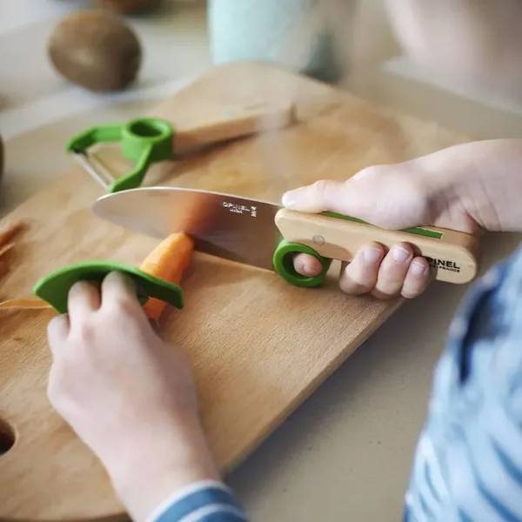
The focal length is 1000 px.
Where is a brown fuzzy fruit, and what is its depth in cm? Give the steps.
Location: (95, 50)
Endpoints: (50, 35), (139, 67)
Apparent size = sqrt((139 - 50)**2 + (67 - 35)**2) = 95 px
Actual size ~ 6.4 cm
Depth = focal length * actual size / apparent size = 1000 * 6.4 / 95 = 67.4 cm
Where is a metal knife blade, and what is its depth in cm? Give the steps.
Location: (198, 220)
Endpoints: (97, 199), (282, 237)
Apparent size = sqrt((282 - 97)**2 + (237 - 199)**2) = 189 px
Actual size ~ 9.9 cm
Depth = focal length * actual size / apparent size = 1000 * 9.9 / 189 = 52.4 cm
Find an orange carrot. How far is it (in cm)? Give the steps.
Location: (167, 266)
Endpoints: (147, 316), (181, 233)
Apparent size = sqrt((181 - 147)**2 + (316 - 233)**2) = 90 px
Actual size ~ 4.6 cm
Depth = focal length * actual size / apparent size = 1000 * 4.6 / 90 = 51.1 cm
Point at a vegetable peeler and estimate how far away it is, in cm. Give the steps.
Location: (172, 138)
Endpoints: (76, 159), (292, 109)
Apparent size = sqrt((292 - 76)**2 + (159 - 109)**2) = 222 px
Actual size ~ 13.6 cm
Depth = focal length * actual size / apparent size = 1000 * 13.6 / 222 = 61.3 cm
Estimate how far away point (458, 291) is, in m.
0.560
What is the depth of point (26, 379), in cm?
48.3
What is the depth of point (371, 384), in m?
0.511
